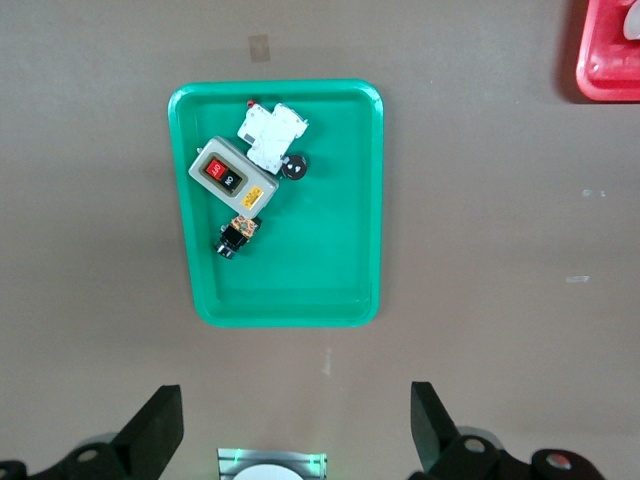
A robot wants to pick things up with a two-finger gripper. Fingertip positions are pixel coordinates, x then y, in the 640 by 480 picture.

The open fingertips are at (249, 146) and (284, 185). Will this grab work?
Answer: No

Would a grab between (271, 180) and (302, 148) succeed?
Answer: No

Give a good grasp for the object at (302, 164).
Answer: [[279, 152], [312, 176]]

